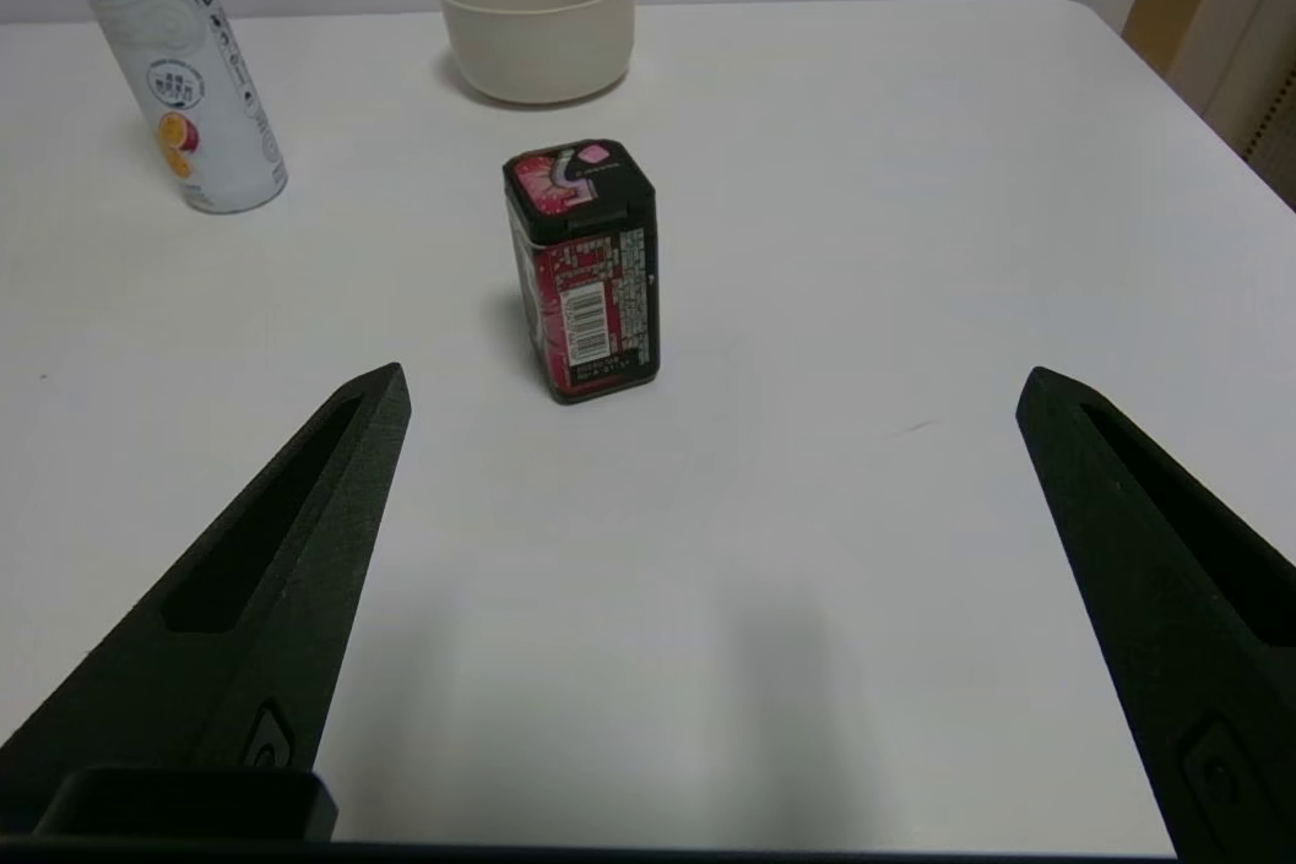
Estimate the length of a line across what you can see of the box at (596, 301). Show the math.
Actual size ~ 8.8 cm
Edges: (571, 144), (612, 392)
Size in the image = sqrt((612 - 571)**2 + (392 - 144)**2) = 251 px
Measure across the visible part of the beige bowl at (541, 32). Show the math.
Actual size ~ 10.3 cm
Edges: (451, 42), (633, 42)
Size in the image = 633 - 451 = 182 px
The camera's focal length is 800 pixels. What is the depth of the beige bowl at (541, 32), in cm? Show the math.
Distance from the camera = focal length * actual size / size in the image = 800 * 10.3 / 182 = 45.3 cm
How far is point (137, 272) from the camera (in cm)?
36.5
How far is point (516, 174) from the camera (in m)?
0.26
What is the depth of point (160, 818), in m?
0.06
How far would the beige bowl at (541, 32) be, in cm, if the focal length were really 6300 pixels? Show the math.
Distance from the camera = focal length * actual size / size in the image = 6300 * 10.3 / 182 = 356.5 cm
